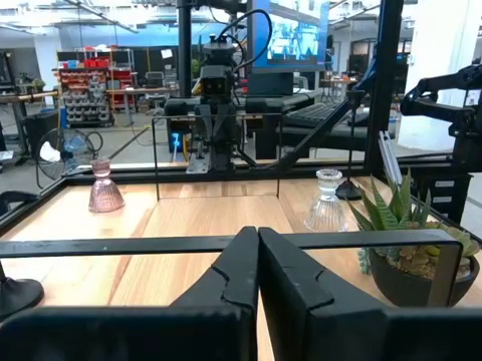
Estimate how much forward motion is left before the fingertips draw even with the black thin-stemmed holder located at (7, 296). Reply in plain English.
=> The approach depth from the fingertips to the black thin-stemmed holder located at (7, 296) is about 18.3 centimetres.
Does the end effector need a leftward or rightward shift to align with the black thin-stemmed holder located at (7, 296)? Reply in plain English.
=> With respect to the fingers, the black thin-stemmed holder located at (7, 296) is located on the left.
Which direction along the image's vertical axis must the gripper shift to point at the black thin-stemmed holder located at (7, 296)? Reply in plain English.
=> Judging by the wrist camera, the tool tip reaches alignment with the black thin-stemmed holder located at (7, 296) by moving down.
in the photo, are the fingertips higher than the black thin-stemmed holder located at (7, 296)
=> Yes.
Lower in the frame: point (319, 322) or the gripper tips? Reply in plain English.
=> Point (319, 322) is lower in the frame.
